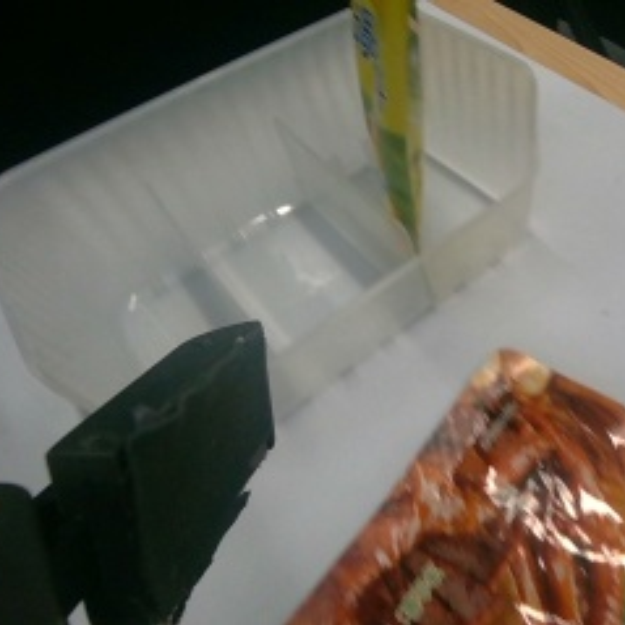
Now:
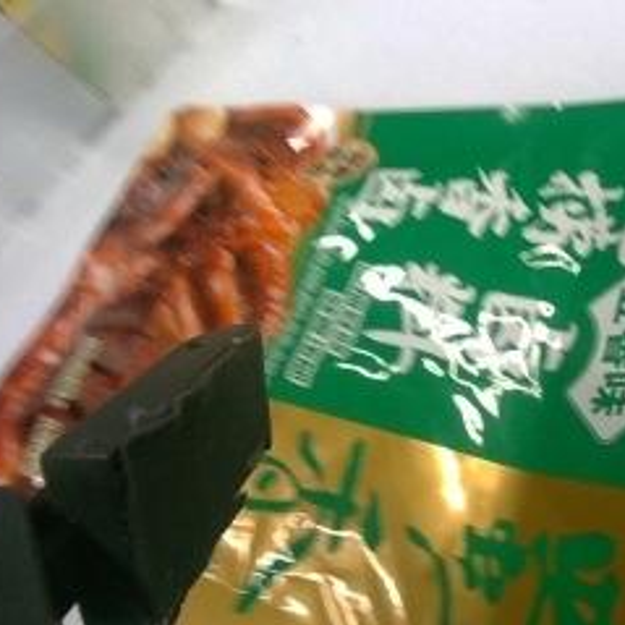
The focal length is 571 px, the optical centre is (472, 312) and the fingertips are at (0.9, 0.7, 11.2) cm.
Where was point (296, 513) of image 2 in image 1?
out of view
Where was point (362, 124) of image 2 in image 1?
out of view
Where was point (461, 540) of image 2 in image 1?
out of view
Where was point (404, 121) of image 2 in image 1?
out of view
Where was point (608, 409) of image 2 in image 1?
out of view
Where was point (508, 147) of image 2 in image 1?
out of view
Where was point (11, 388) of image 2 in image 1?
[349, 576]
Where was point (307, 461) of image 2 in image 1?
out of view
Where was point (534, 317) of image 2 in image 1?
out of view
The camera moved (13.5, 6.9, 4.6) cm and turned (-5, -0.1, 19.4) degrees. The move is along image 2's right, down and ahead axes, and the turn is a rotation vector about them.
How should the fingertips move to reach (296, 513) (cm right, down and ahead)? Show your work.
In image 1: out of view, so can't triangulate
Depth ≈ 13.2 cm
Right of the camera = (x - centre x) · depth / focal length = (296 - 472) · 13.2 / 571 = -4.1 cm
Down from the camera = (y - centre y) · depth / focal length = (513 - 312) · 13.2 / 571 = 4.6 cm
From the fingertips = (right, down, depth) - fingertips = (-4.1, 4.6, 13.2) - (0.9, 0.7, 11.2) = (-5.0, 3.9, 2.0) cm
Between the fingers? no
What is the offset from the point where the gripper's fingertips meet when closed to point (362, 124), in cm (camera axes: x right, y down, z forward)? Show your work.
In image 1: out of view, so can't triangulate
Depth ≈ 19.2 cm
Right of the camera = (x - centre x) · depth / focal length = (362 - 472) · 19.2 / 571 = -3.7 cm
Down from the camera = (y - centre y) · depth / focal length = (124 - 312) · 19.2 / 571 = -6.3 cm
From the fingertips = (right, down, depth) - fingertips = (-3.7, -6.3, 19.2) - (0.9, 0.7, 11.2) = (-4.6, -7.0, 8.0) cm
Between the fingers? no
